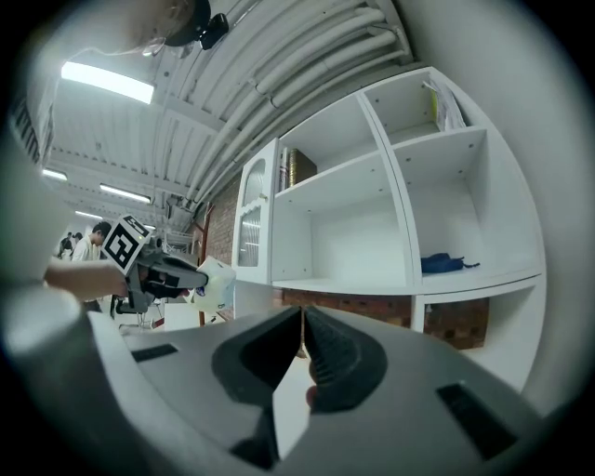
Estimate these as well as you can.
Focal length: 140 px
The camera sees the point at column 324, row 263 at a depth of 60.3 centimeters.
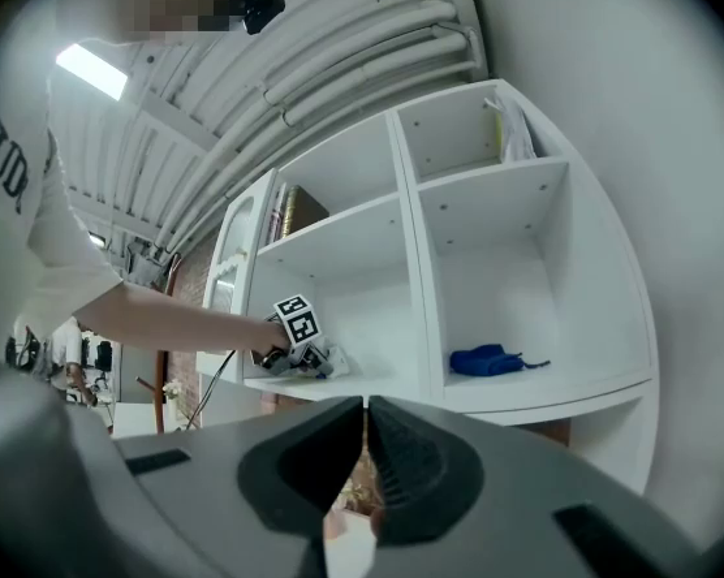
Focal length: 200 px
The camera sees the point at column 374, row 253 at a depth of 48.5 centimeters.
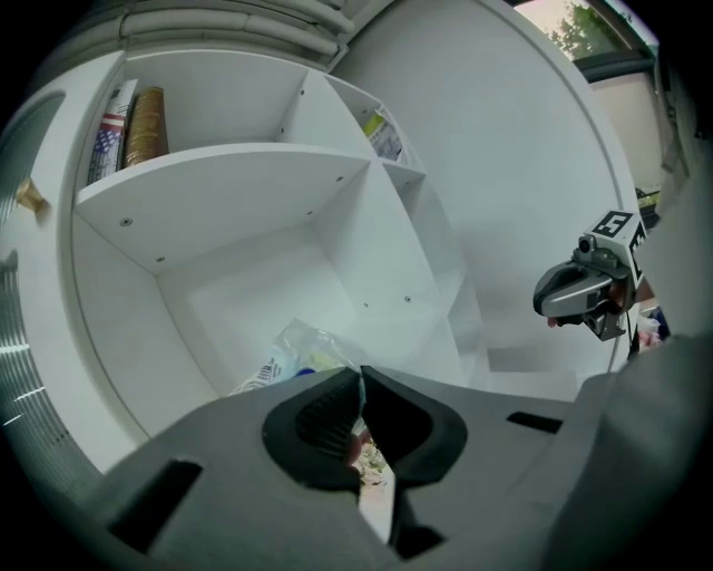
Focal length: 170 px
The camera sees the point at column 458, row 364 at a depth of 33.4 centimeters.
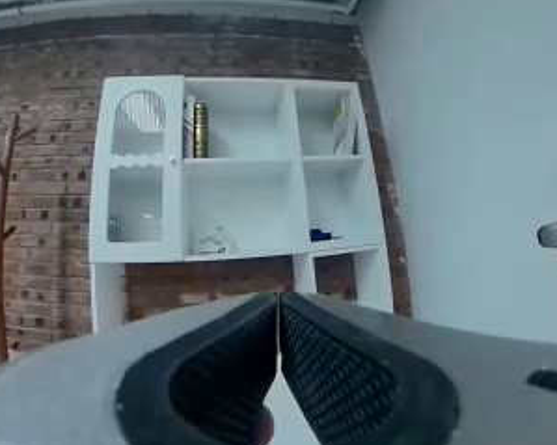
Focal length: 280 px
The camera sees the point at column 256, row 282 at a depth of 122.2 centimeters.
